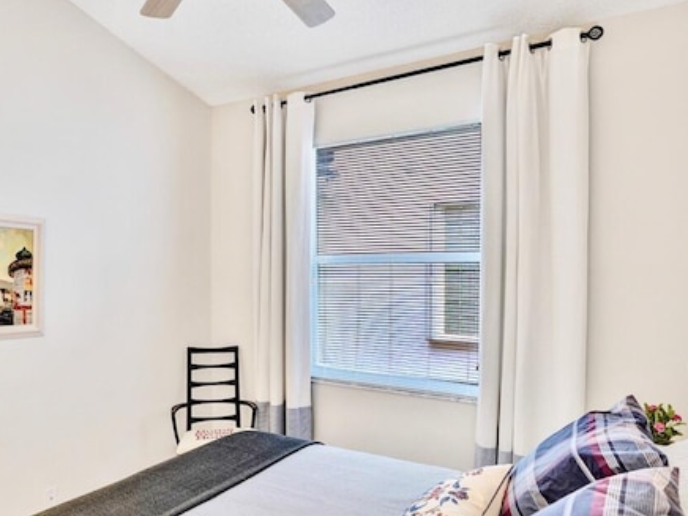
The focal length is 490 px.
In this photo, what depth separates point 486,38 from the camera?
8.84ft

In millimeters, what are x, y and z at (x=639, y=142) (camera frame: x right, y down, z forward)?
(1397, -543, 2412)

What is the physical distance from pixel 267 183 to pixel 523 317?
181 cm

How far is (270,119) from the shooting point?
11.0ft

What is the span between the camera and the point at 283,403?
10.7 ft

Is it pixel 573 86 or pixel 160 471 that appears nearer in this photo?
pixel 160 471

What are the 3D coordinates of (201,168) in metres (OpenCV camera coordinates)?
(-1.06, -0.66, 3.62)

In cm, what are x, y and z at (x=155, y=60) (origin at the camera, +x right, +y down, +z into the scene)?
(-124, -129, 321)

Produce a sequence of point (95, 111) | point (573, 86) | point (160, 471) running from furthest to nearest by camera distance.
point (95, 111) → point (573, 86) → point (160, 471)

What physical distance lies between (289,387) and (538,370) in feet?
5.02

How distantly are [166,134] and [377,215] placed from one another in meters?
1.56

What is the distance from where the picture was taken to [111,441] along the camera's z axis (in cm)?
292

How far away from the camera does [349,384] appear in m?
3.16

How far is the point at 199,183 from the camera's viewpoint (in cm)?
361

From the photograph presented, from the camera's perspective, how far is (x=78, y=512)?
1.51 meters

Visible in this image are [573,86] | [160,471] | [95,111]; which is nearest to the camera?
[160,471]

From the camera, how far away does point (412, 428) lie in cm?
295

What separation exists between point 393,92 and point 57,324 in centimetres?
237

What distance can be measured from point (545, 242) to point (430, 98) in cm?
108

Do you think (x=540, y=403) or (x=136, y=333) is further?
(x=136, y=333)

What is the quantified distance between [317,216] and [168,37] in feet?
4.66

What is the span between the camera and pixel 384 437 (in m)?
3.03

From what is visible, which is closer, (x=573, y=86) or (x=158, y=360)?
(x=573, y=86)
